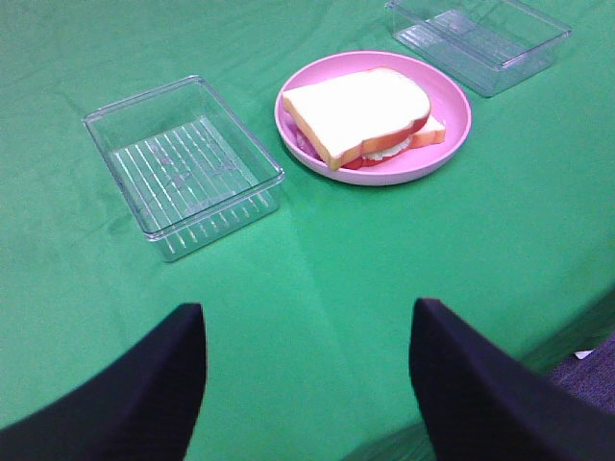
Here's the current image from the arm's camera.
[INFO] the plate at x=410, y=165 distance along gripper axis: 37.2 cm
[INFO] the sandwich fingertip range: 38.7 cm
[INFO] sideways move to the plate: 11.4 cm right
